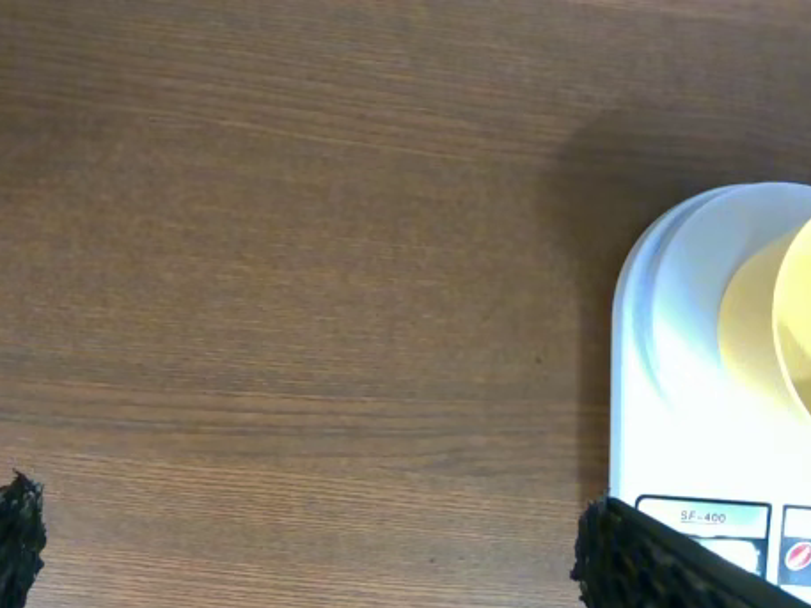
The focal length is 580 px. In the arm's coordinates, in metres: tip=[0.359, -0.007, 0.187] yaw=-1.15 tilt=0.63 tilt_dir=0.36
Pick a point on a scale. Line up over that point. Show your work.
Scale: pixel (732, 470)
Going straight down, the gripper lands at: (300, 454)
Gap right in the image: about 0.208 m
Gap up in the image: about -0.005 m
Image right, in the arm's axes = (cos(yaw), sin(yaw)) = (cos(-1.15), sin(-1.15)) = (0.408, -0.913)
Image up, in the arm's axes = (-sin(yaw), cos(yaw)) = (0.913, 0.408)
Move = gap right * image right + gap up * image up = 0.208 * (0.408, -0.913) + (-0.005) * (0.913, 0.408) = (0.080, -0.192) m
Goal = tip + move = (0.359, -0.007) + (0.080, -0.192) = (0.439, -0.199) m
Length of the move = sqrt(0.080^2 + (-0.192)^2) = 0.208 m
Lined up already (within 0.02 m)? 0.208 >= 0.02, so no
